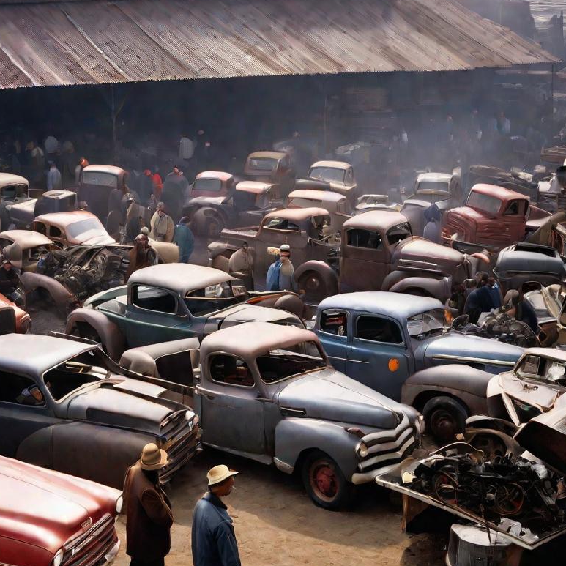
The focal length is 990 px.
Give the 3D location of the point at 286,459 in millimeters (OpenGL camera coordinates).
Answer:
(37, -1801, -10066)

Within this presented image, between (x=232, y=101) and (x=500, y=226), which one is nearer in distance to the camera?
(x=500, y=226)

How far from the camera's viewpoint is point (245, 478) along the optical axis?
10.6 m

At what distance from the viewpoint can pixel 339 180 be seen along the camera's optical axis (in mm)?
24923

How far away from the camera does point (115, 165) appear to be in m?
28.9

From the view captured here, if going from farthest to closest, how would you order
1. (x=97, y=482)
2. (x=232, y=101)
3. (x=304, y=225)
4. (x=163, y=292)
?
(x=232, y=101), (x=304, y=225), (x=163, y=292), (x=97, y=482)

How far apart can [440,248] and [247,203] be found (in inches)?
299

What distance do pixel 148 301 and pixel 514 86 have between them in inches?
1149

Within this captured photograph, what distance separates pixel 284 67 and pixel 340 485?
71.3 feet

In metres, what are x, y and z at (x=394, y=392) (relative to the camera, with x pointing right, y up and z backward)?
(1.35, -1.32, -11.95)

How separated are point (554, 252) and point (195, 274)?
6.54 metres

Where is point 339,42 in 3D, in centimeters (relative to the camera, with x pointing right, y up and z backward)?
(186, 793, -3249)

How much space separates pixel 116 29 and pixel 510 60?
14.4 m

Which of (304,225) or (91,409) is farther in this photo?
(304,225)

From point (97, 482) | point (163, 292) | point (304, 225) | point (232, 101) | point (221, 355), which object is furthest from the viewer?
point (232, 101)

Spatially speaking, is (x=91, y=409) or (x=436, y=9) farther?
(x=436, y=9)

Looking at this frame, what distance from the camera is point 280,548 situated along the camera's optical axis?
29.7 ft

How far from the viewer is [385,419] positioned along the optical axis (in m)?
9.90

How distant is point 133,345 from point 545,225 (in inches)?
369

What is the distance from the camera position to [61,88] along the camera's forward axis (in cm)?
3166

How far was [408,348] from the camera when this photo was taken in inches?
467

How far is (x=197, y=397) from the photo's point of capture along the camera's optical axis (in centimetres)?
1080

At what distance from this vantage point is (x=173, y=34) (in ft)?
98.7
